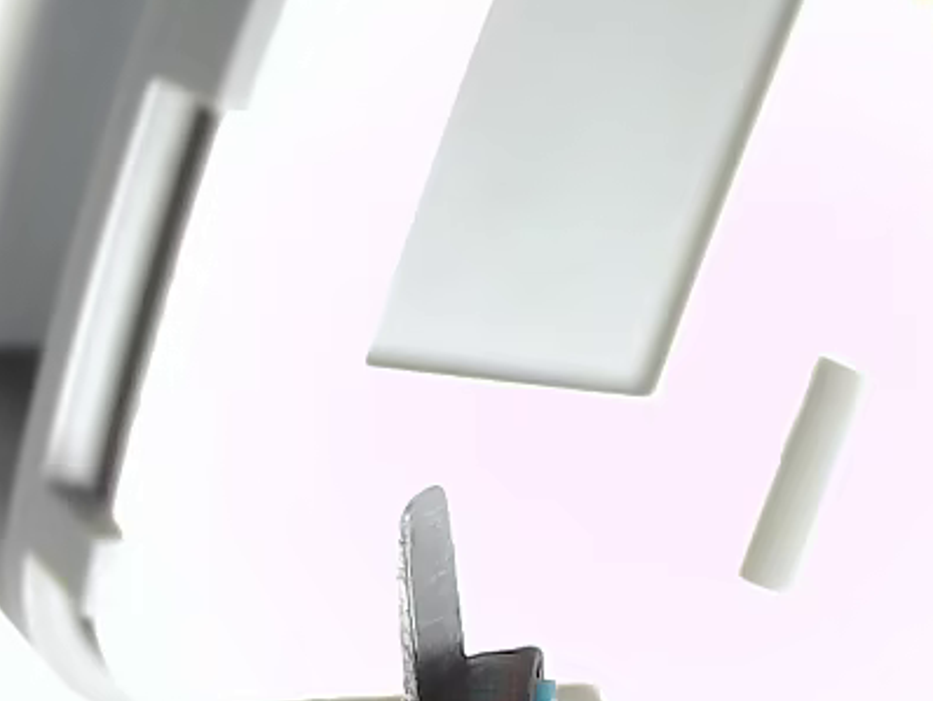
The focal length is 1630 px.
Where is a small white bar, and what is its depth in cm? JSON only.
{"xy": [802, 474], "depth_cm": 36.8}
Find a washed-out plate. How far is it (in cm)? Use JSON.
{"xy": [601, 118], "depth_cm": 28.8}
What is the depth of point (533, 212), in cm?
28.6
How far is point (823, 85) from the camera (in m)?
0.331
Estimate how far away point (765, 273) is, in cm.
34.0
